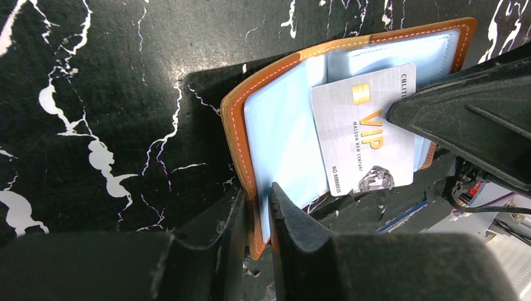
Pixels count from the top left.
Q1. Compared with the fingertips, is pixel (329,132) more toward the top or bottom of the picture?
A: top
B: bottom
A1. A

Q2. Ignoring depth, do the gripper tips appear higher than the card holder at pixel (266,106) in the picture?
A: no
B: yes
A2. A

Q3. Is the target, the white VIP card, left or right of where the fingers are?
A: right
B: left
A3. A

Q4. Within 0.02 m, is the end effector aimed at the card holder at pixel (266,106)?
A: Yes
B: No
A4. B

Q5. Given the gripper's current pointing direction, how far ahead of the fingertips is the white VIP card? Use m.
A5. 0.025 m

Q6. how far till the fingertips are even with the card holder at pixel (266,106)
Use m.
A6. 0.010 m

